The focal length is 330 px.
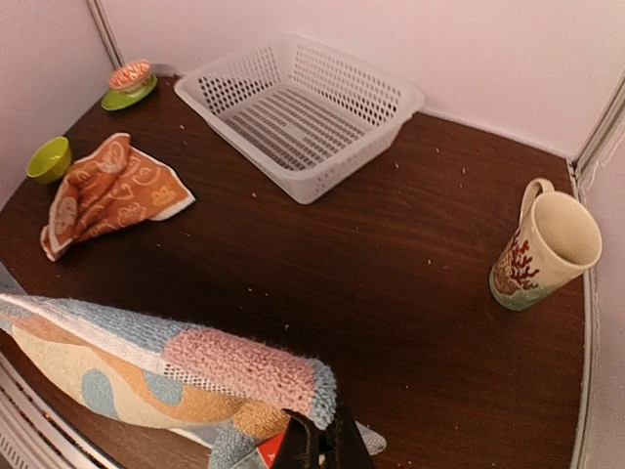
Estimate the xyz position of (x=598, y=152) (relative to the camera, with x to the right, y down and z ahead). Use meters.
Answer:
(0.544, -0.154, 0.468)

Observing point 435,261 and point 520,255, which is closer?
point 520,255

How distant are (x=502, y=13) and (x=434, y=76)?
0.591ft

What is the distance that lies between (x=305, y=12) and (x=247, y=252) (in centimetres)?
45.0

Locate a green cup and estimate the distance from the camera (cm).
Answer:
(49, 158), 54.4 cm

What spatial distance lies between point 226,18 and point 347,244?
53.8 centimetres

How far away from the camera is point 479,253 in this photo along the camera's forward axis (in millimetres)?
413

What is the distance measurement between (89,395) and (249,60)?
23.21 inches

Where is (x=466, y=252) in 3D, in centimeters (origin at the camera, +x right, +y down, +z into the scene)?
(20.0, 2.7, 41.5)

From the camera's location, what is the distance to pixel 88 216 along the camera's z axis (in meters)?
0.443

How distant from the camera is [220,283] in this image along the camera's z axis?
0.406 meters

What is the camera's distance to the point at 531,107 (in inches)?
19.60

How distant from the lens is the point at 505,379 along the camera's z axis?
12.57 inches

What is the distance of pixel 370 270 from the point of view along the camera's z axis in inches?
16.10

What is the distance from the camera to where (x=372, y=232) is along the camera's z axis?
1.442ft

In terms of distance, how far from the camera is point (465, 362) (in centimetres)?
33.6

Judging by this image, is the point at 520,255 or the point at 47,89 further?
the point at 47,89

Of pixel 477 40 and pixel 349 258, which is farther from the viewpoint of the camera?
pixel 477 40

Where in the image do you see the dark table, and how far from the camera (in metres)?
[410,293], 0.389 metres
